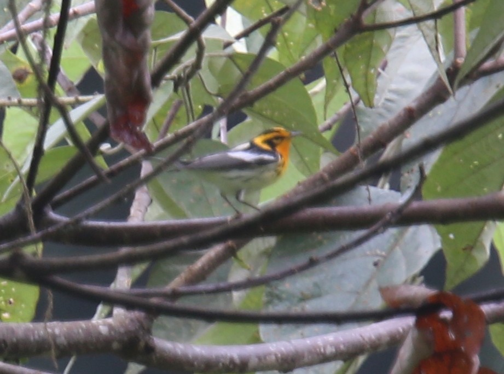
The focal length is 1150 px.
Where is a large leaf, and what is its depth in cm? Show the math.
Position in the image: (276, 105)
Edges: (215, 57), (332, 148)
Size in pixels = √((332 − 215)² + (148 − 57)²) = 148 px
Actual size ≈ 10.5 cm
Depth = focal length × actual size / size in pixels = 1150 × 10.5 / 148 = 81.6 cm
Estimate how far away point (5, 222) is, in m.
0.690
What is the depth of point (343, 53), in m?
0.766
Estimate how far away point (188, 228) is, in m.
0.667
